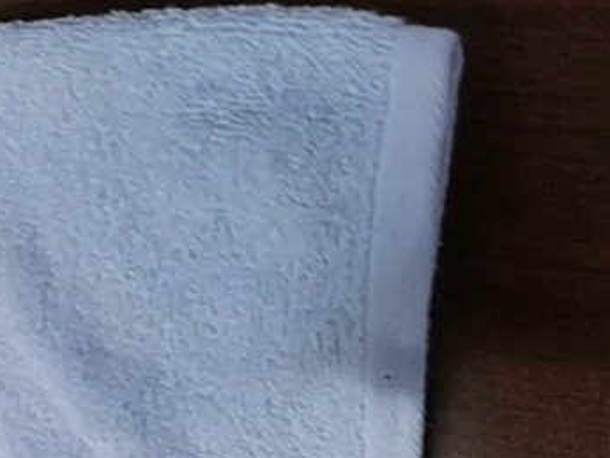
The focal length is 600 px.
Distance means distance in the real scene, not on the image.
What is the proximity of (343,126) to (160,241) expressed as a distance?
0.177ft

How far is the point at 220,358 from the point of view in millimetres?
140

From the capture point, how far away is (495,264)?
0.117 meters

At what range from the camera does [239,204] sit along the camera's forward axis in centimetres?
13.2

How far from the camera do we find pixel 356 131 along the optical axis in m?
0.117

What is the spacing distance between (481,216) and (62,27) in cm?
11.4

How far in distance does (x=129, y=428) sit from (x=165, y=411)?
15 mm

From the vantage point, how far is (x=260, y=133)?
0.419ft

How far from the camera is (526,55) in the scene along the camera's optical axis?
0.359 ft

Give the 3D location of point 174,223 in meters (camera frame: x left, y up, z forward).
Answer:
(0.031, 0.001, 0.140)

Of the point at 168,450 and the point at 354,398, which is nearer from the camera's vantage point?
the point at 354,398

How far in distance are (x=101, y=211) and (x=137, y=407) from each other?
5.2 centimetres

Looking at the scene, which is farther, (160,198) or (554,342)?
(160,198)

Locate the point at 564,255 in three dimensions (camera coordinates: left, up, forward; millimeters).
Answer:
(-51, -6, 111)

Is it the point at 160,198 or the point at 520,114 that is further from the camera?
the point at 160,198

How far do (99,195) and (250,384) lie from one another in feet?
0.196

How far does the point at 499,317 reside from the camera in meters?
0.118

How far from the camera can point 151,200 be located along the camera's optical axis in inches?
5.56

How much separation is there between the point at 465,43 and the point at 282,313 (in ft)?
0.228

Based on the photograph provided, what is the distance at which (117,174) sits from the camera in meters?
0.144

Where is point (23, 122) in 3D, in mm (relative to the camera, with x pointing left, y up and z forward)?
(79, 28, 153)
